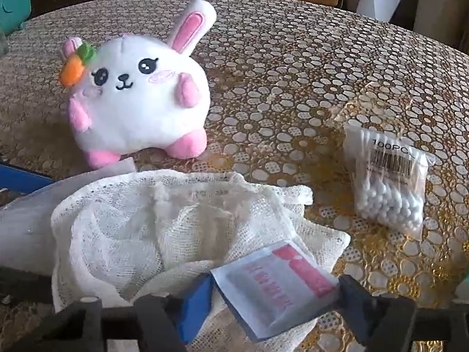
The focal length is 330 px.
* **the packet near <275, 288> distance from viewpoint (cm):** 12.8
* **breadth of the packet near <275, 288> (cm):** 4.0
